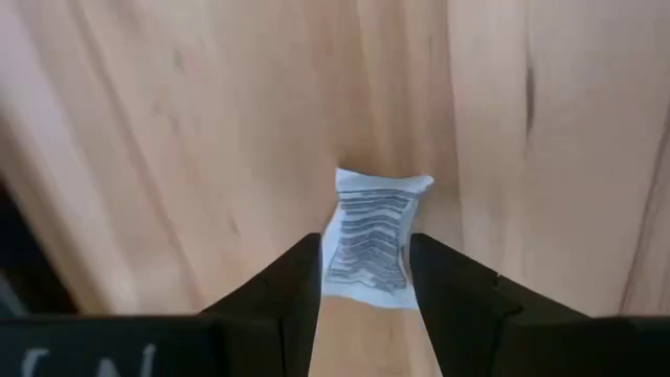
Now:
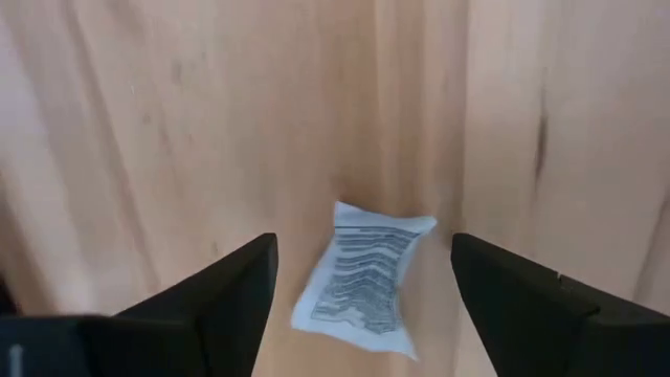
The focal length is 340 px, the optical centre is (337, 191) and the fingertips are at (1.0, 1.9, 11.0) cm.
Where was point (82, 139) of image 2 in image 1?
[104, 137]
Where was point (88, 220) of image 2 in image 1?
[123, 218]
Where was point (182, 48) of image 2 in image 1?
[181, 38]
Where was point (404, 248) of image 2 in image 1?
[404, 208]
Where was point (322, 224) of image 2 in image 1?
[326, 190]
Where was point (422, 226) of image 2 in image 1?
[420, 185]
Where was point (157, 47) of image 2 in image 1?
[159, 39]
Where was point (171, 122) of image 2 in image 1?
[179, 109]
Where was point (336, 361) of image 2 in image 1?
[353, 320]
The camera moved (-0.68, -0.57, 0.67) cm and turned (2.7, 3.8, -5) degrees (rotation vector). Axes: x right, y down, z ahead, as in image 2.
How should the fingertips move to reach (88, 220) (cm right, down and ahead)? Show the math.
Same point in image 1: (123, 218)
Lens distortion: small
With the camera's turn undone = (123, 218) rotated by (-2.7, -3.8, 5) degrees = (87, 215)
Parallax in y = 215 - 220 = -5 px, too small to triangulate
Depth: about 11.9 cm
Right of the camera = (x - centre x) * depth / focal length = (88 - 337) * 11.9 / 340 = -8.7 cm
Down from the camera = (y - centre y) * depth / focal length = (220 - 191) * 11.9 / 340 = 1.0 cm
From the fingertips = (right, down, depth) - fingertips = (-8.7, 1.0, 11.9) - (1.0, 1.9, 11.0) = (-9.7, -0.9, 0.9) cm
Between the fingers? no
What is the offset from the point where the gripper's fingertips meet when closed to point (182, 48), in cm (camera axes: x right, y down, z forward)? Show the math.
Same point in image 1: (181, 38)
Lens distortion: small
With the camera's turn undone = (181, 38) rotated by (-2.7, -3.8, 5) degrees = (170, 38)
Parallax in x = 170 - 182 = -12 px
Pixels from centre = 170 - 337 = -167 px
Depth = (focal length * move right - pixels from centre * move ahead) / parallax = (340 * (-0.68) - (-167) * 0.67) / (-12) = (-231.2 - (-111.89)) / (-12) = -119.31 / (-12) = 9.9 cm
Right of the camera = (x - centre x) * depth / focal length = (182 - 337) * 9.9 / 340 = -4.5 cm
Down from the camera = (y - centre y) * depth / focal length = (48 - 191) * 9.9 / 340 = -4.2 cm
From the fingertips = (right, down, depth) - fingertips = (-4.5, -4.2, 9.9) - (1.0, 1.9, 11.0) = (-5.5, -6.1, -1.1) cm
Between the fingers? no
